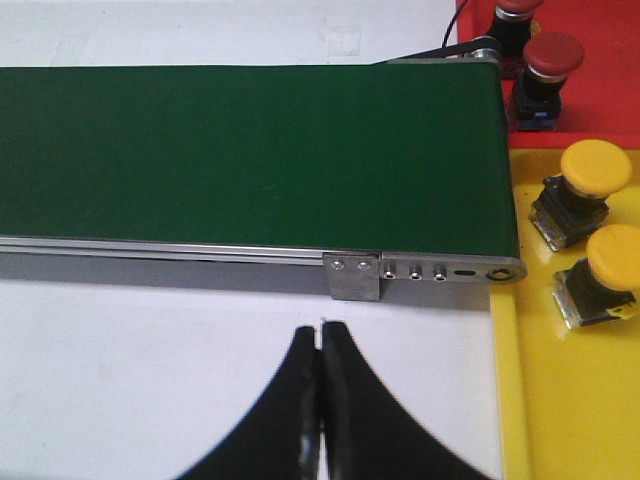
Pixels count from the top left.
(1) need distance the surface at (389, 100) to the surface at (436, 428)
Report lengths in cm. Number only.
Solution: 21.1
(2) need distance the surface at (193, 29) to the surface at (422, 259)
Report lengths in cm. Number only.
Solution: 36.6
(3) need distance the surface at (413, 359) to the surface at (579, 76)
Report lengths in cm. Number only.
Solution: 27.9
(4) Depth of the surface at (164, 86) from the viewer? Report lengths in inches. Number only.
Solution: 14.3
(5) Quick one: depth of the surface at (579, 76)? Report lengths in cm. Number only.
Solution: 41.3
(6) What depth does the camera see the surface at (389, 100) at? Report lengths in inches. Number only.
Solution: 13.1
